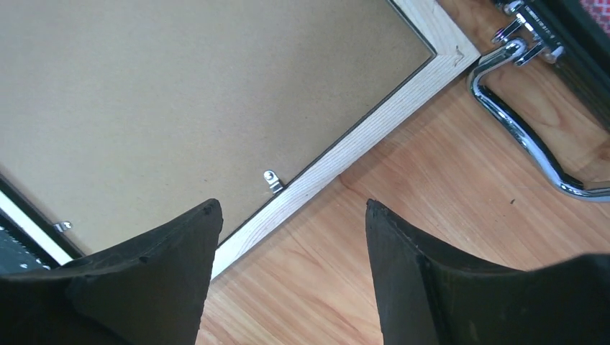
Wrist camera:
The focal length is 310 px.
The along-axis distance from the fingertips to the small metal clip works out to 53 mm.
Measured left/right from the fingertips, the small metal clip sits 15 mm left.
